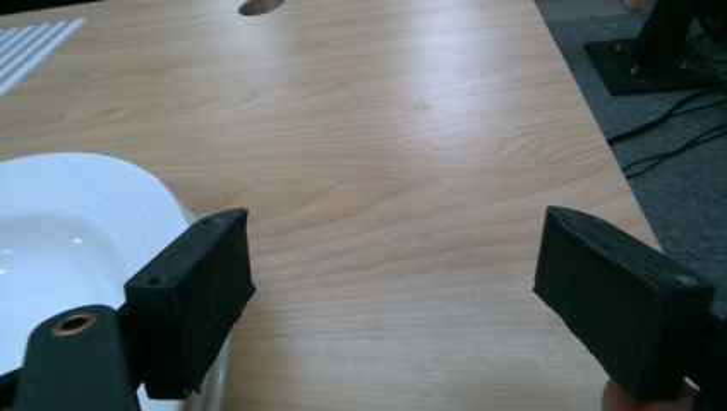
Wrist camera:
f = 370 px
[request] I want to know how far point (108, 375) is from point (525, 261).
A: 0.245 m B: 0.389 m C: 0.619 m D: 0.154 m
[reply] D
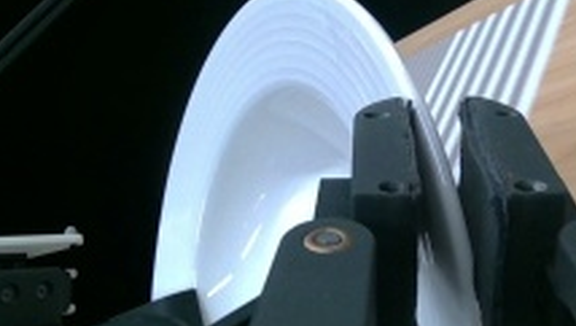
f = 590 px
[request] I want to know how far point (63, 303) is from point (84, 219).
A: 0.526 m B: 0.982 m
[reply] B
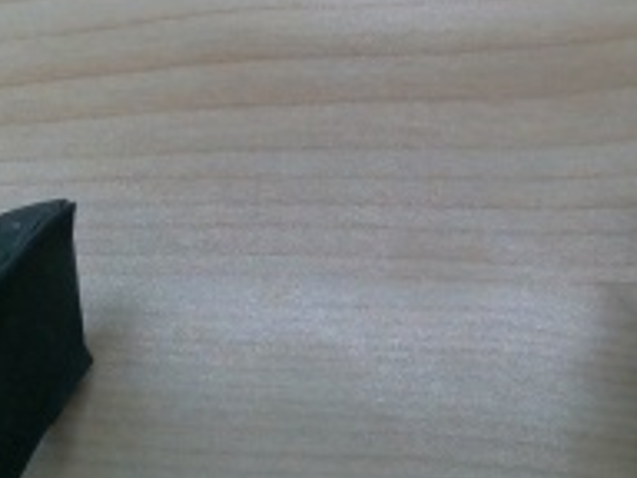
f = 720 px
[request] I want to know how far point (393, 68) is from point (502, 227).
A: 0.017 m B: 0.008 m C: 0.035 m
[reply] C
